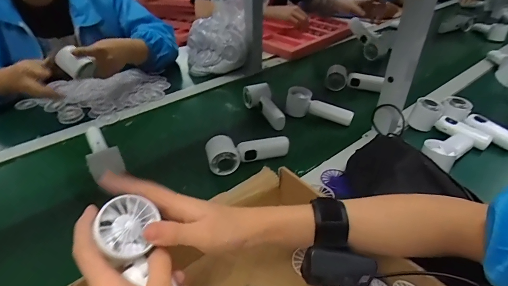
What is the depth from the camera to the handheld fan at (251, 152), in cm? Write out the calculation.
Edges: (205, 149), (289, 149)
Physical span across the line of sight ≈ 16.2 cm
Apparent span = 289 - 205 = 84 px
Focal length ≈ 310 px
Depth = focal length · physical span / apparent span = 310 · 16.2 / 84 = 59.8 cm
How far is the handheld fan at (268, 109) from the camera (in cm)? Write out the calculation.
Edges: (251, 84), (276, 130)
Physical span across the line of sight ≈ 12.1 cm
Apparent span = √((276 - 251)² + (130 - 84)²) = 52 px
Depth = focal length · physical span / apparent span = 310 · 12.1 / 52 = 72.1 cm
